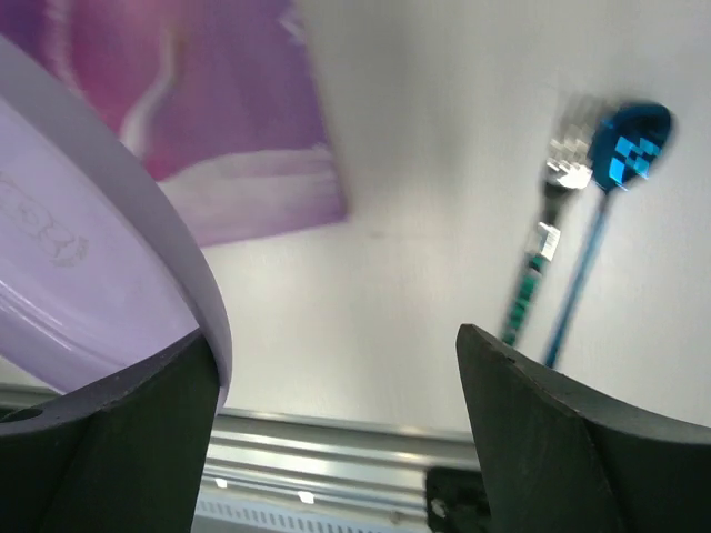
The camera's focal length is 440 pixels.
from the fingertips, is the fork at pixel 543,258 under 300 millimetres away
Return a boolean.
true

